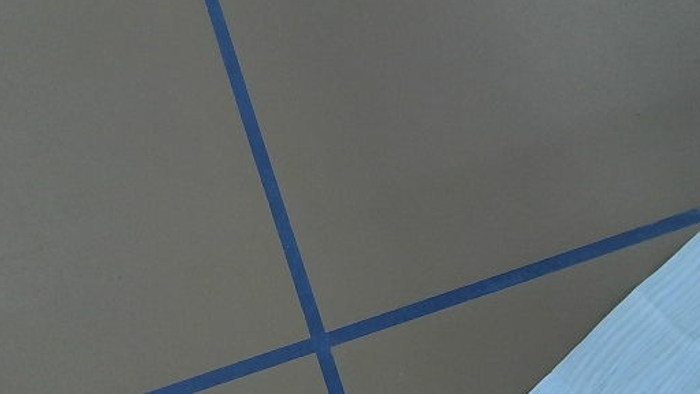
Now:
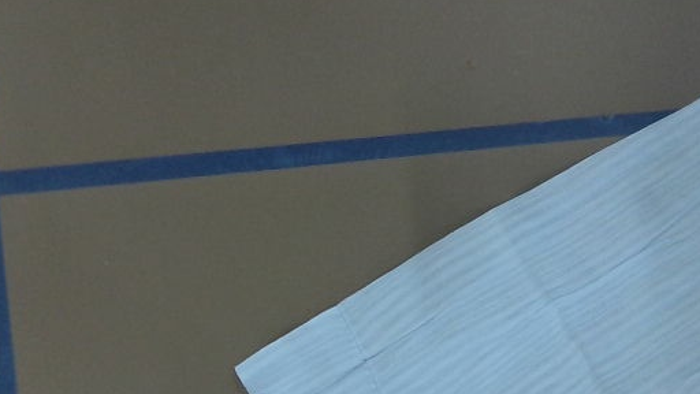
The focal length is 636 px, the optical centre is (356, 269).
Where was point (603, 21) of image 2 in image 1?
[674, 149]
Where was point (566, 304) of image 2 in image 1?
out of view
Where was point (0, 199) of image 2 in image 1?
[333, 348]
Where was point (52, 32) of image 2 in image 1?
[340, 244]
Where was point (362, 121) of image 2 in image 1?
[536, 251]
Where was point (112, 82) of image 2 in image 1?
[381, 265]
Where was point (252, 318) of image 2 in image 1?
[499, 391]
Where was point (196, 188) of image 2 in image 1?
[444, 316]
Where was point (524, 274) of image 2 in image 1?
[671, 325]
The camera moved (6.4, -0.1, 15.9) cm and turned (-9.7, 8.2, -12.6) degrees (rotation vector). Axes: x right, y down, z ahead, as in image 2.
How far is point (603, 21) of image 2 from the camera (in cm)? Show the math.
Match in image 1: (674, 149)
Lens distortion: small
Corrected for the turn = (674, 149) rotated by (9.7, -8.2, 12.6) degrees = (606, 107)
Parallax in y = 107 - 21 = 86 px
Pixels from centre = 107 - 269 = -162 px
Depth = (focal length * move down - pixels from centre * move ahead) / parallax = (636 * (-0.1) - (-162) * 15.9) / 86 = (-63.6 - (-2575.8)) / 86 = 2512.2 / 86 = 29.2 cm
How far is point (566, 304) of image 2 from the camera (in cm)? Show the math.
Match in image 1: out of view, so can't triangulate
Depth: about 27.9 cm
